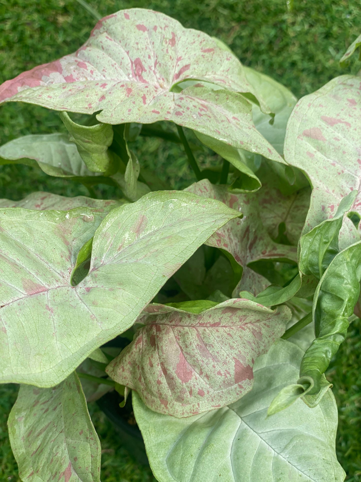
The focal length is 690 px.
Does the black plastic pot lie farther from the camera than the spot at <339, 98>? (yes/no) -> Yes.
Does the spot at <337, 193> lie farther from the camera than the spot at <27, 351>? (yes/no) -> Yes.
Does the plant stem seen at <189, 153> lie farther from the camera than the leaf with pink spots seen at <196, 355>? (yes/no) -> Yes.
Please estimate how far the black plastic pot seen at <124, 425> lies from the leaf with pink spots seen at <196, 355>. [cm] Digits only. -> 15.5
Quick one: depth of the spot at <238, 48>? [cm] Digits only. -> 67.1
how far apart the spot at <337, 193> and the plant stem seen at <189, 153>
[cm] Digits only. -> 10.6
